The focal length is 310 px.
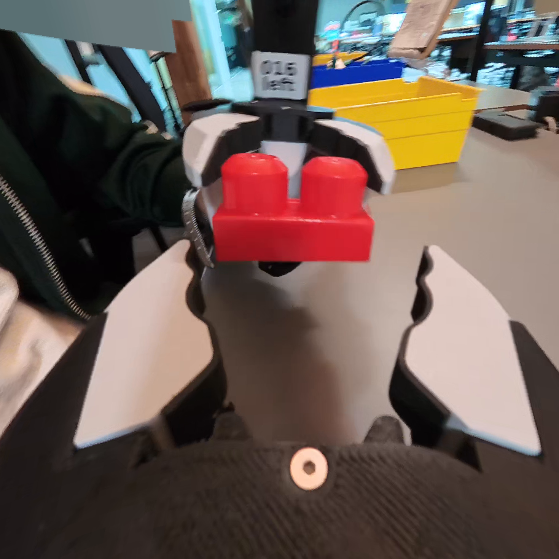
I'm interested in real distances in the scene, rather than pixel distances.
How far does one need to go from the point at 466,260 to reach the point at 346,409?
18.3 centimetres

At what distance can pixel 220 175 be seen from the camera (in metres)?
0.13

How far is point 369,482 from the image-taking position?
0.05 metres

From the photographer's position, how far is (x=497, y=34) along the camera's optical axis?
3043 millimetres

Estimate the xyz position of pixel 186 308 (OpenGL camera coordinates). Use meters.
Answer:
(-0.026, -0.008, -0.092)

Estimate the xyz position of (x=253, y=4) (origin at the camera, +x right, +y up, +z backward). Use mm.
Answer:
(-16, 168, -177)

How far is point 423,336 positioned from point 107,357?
0.08 meters

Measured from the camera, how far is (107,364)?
0.255ft

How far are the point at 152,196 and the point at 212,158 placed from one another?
0.800ft

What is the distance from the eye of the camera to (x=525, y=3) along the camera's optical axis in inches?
95.45

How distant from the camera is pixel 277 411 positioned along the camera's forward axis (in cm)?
19.5

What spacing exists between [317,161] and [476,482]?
106 millimetres

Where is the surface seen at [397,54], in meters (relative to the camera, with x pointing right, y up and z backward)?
(0.442, 0.846, -1.046)

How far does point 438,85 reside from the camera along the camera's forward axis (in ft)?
1.55

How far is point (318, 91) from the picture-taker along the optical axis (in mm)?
538

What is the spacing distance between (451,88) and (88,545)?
59.5cm

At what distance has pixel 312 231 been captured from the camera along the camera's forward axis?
11.6cm

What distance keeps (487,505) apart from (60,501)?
67 mm
